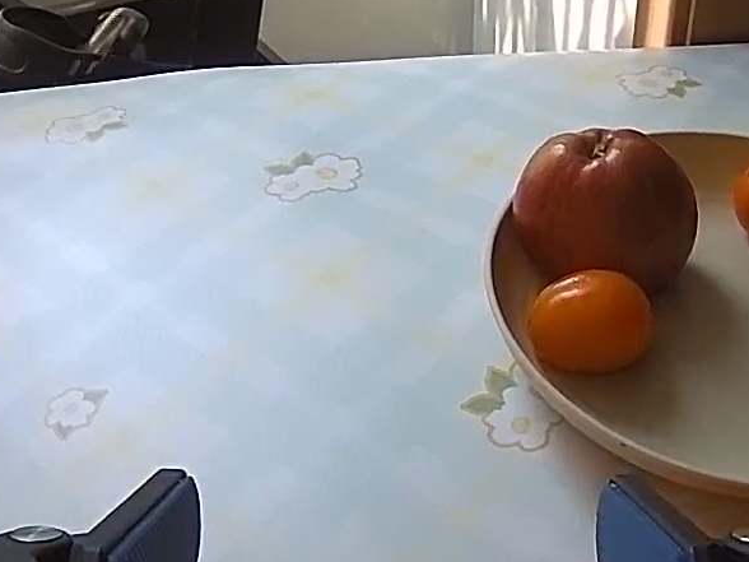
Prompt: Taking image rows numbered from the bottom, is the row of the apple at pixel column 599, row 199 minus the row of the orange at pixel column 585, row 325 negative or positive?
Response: positive

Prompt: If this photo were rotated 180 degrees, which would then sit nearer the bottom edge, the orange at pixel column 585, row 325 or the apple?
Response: the apple

